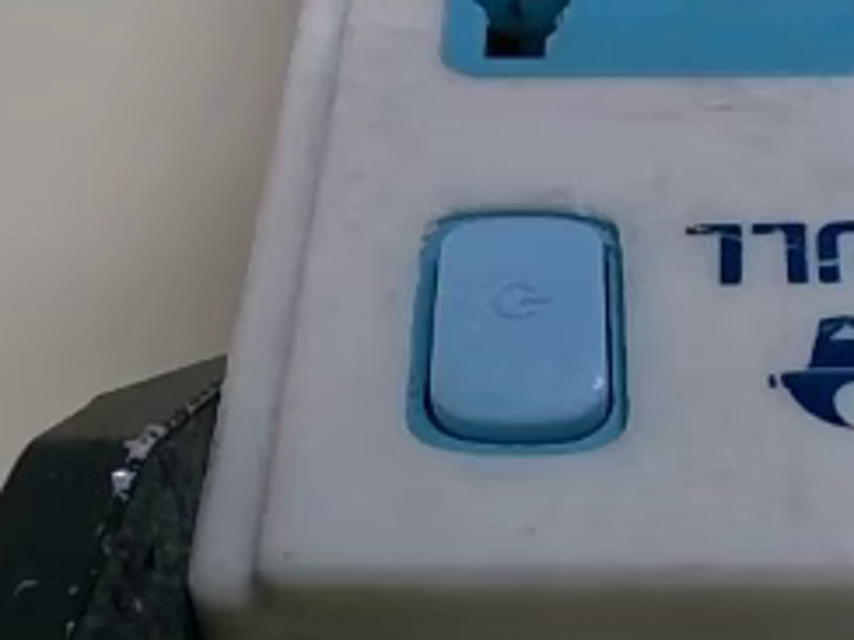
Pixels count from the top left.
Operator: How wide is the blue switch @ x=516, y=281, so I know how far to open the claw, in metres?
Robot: about 0.011 m
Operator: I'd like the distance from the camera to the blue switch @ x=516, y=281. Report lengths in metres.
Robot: about 0.084 m
